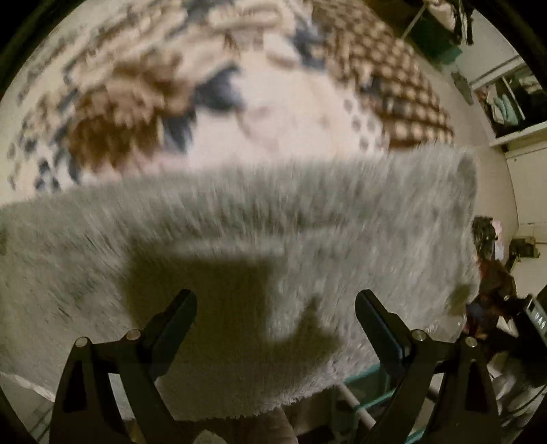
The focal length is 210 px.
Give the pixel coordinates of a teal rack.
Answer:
(373,406)

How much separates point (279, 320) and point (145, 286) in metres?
0.09

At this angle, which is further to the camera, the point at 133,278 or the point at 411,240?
the point at 411,240

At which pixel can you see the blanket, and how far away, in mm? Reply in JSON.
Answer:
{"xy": [212, 113], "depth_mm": 126}

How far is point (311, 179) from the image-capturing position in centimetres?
13.4

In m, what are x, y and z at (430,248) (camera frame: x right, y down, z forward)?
(0.144, 0.017, 0.156)

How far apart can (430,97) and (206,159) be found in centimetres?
27.1

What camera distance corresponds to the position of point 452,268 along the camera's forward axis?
0.16m

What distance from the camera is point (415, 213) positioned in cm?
15.1

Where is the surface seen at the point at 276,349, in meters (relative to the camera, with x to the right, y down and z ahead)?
(0.001, 0.084, 0.131)

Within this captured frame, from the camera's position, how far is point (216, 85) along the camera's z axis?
0.13 metres

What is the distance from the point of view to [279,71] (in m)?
0.13

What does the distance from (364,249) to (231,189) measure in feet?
0.33

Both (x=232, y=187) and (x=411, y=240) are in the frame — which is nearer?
(x=232, y=187)

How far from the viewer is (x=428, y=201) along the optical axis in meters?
0.15

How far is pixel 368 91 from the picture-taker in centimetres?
14.6

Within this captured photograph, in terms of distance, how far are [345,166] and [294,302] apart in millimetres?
101

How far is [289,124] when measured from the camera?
0.435 feet

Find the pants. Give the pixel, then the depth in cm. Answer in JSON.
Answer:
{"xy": [260, 239], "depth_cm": 13.0}
